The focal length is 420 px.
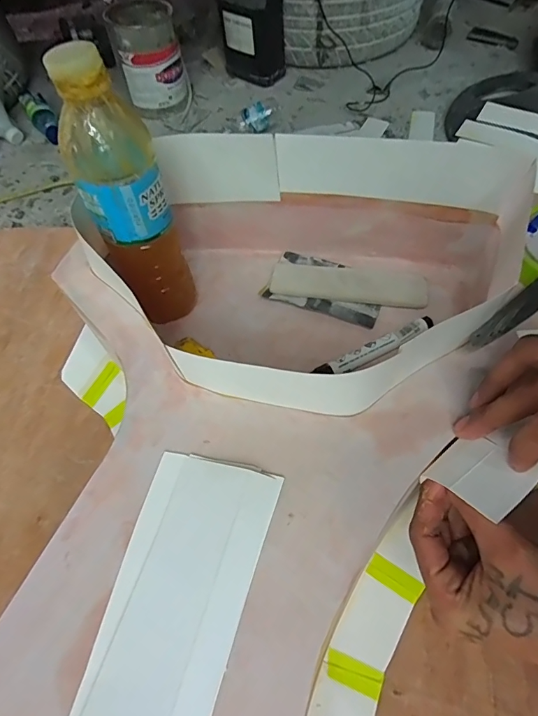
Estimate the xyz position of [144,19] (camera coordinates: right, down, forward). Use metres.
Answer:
(-0.314, -0.859, 1.120)

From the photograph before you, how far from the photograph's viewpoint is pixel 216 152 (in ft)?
1.24

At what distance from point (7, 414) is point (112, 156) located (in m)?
0.29

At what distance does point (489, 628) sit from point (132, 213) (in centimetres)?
34.3

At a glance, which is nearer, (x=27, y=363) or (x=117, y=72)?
(x=27, y=363)

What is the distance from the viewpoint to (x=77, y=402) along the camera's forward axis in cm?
44.0

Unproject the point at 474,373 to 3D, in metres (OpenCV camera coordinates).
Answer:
(0.138, 0.011, 0.276)

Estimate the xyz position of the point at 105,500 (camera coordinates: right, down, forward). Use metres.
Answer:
(-0.096, 0.085, 0.251)

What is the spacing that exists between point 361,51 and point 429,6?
427 millimetres

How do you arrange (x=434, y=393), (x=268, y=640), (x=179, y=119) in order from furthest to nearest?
(x=179, y=119)
(x=434, y=393)
(x=268, y=640)

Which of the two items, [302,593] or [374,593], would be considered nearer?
[302,593]

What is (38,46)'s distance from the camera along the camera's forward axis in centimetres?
140.6

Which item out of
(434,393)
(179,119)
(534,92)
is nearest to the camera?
(434,393)

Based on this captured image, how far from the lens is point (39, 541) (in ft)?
1.22

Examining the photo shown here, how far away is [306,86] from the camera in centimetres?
121.6

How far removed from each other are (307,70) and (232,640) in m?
1.44

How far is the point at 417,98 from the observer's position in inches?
45.90

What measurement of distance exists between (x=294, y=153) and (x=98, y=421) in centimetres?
31.1

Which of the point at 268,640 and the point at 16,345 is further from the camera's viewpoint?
the point at 16,345

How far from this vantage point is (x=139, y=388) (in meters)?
0.29

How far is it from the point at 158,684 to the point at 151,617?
0.093ft

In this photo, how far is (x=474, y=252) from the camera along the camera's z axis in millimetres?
405

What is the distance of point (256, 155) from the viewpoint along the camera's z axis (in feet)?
1.23
